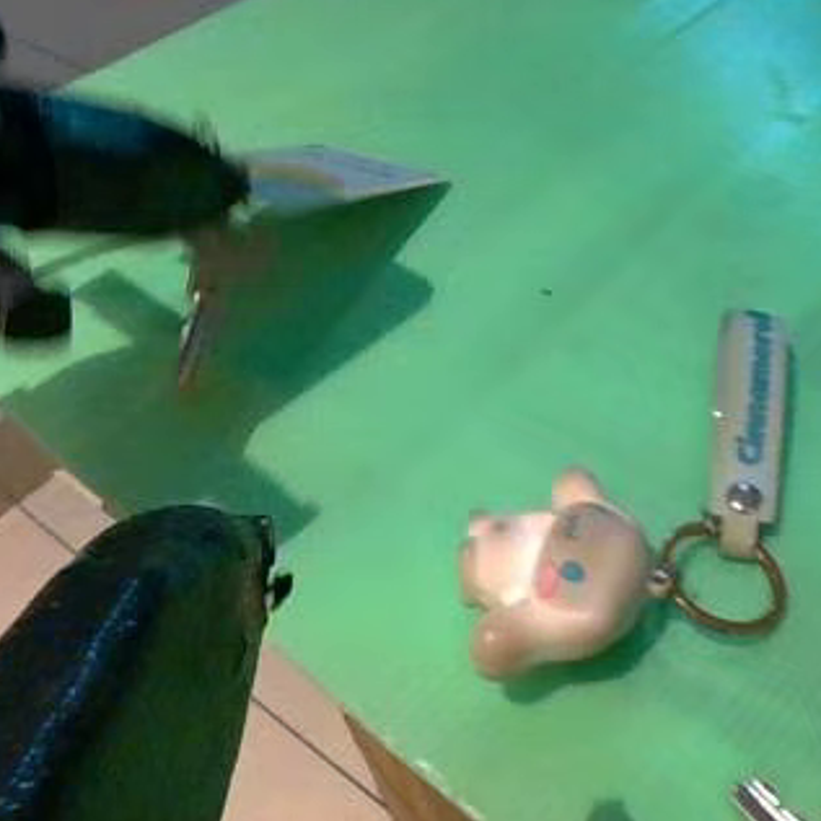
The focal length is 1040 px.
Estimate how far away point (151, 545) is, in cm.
7.9
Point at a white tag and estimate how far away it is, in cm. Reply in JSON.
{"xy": [749, 402], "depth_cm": 24.4}
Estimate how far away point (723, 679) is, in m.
0.206
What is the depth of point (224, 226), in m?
0.273
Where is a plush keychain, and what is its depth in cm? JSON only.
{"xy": [565, 576], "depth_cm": 20.4}
